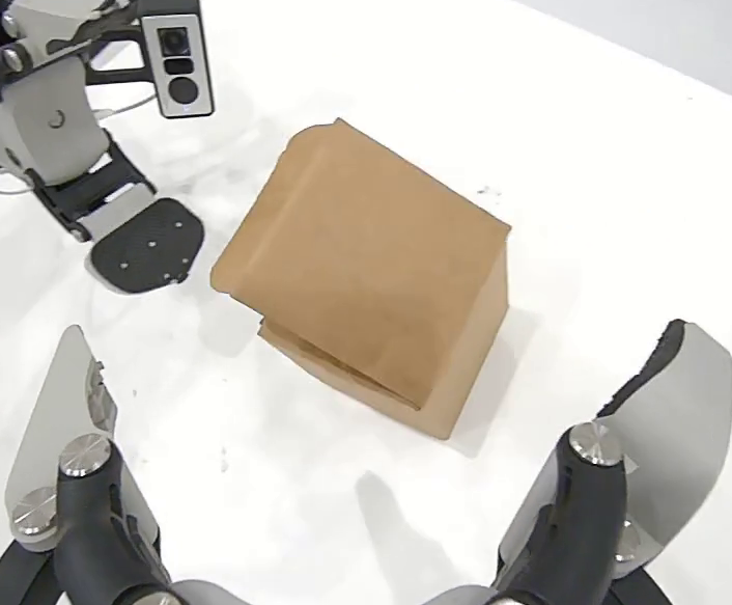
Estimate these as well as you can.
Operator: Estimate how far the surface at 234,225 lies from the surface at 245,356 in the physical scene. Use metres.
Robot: 0.098 m
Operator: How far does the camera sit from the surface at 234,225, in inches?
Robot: 13.6 in
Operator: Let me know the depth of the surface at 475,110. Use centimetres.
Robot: 32.7 cm
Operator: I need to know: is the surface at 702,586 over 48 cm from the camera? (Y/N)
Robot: N
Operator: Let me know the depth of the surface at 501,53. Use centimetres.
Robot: 33.8 cm
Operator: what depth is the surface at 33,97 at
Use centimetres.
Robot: 20.9 cm
